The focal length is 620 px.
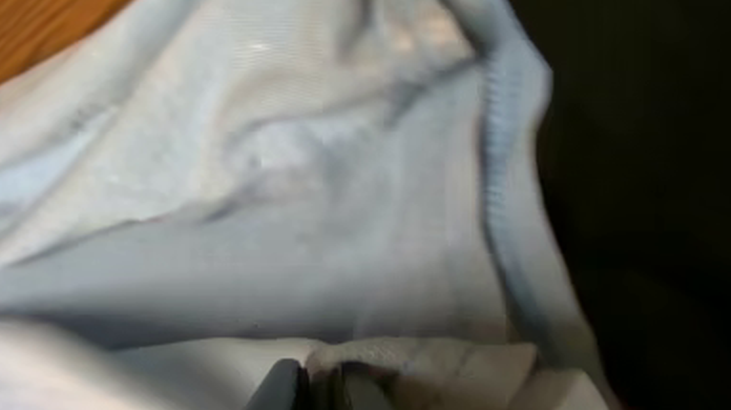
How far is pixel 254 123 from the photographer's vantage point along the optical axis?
0.167m

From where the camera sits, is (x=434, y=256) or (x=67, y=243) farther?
(x=67, y=243)

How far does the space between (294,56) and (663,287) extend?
0.100 metres

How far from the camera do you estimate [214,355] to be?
0.195 metres

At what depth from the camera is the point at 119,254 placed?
0.208m

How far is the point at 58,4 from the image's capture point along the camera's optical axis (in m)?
0.216

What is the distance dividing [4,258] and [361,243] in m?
0.152

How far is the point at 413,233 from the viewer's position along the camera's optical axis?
159 millimetres

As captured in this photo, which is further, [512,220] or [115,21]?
[115,21]

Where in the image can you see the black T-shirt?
(722, 113)

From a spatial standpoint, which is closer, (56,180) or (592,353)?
(592,353)

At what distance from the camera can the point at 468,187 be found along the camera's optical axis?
0.496ft

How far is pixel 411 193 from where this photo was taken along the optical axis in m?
0.158

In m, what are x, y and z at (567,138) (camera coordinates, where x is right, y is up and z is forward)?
(0.044, 0.015, 0.140)

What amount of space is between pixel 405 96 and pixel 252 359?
9.2 cm

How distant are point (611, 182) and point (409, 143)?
0.047m

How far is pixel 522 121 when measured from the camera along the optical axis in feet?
0.474

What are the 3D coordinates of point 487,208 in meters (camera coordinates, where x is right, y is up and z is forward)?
(0.029, -0.001, 0.150)
